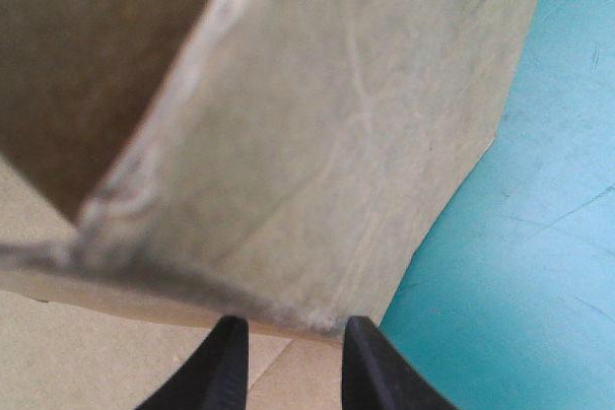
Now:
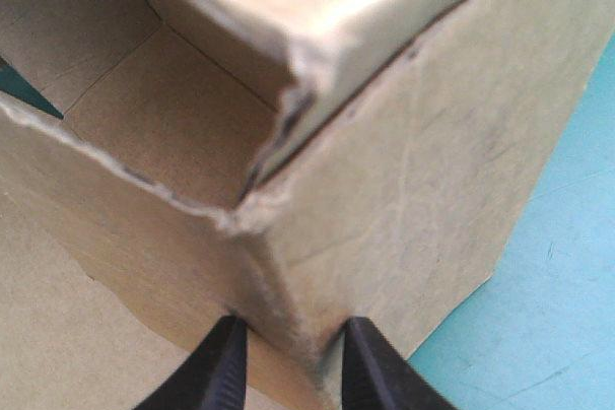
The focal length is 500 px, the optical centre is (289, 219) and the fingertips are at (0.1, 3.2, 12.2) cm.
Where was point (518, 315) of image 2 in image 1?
[559, 134]
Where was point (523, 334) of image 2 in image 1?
[567, 153]
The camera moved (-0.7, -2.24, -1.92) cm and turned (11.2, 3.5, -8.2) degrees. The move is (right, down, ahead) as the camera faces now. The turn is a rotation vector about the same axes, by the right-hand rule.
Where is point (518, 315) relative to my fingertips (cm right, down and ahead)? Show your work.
In image 1: (559, 134)
Lens distortion: small
With the camera's turn undone = (559, 134) rotated by (-11.2, -3.5, 8.2) degrees = (521, 269)
Parallax in y = 269 - 315 = -46 px
Pixels from centre = 269 - 219 = 50 px
Depth = (focal length * move down - pixels from centre * move ahead) / parallax = (500 * (-2.24) - 50 * (-1.92)) / (-46) = (-1120 - (-96)) / (-46) = -1024 / (-46) = 22.3 cm
Right of the camera = (x - centre x) * depth / focal length = (518 - 289) * 22.3 / 500 = 10.2 cm
Down from the camera = (y - centre y) * depth / focal length = (315 - 219) * 22.3 / 500 = 4.3 cm
From the fingertips = (right, down, depth) - fingertips = (10.2, 4.3, 22.3) - (0.1, 3.2, 12.2) = (10.1, 1.1, 10.1) cm
Is that point where the fingertips would close? no
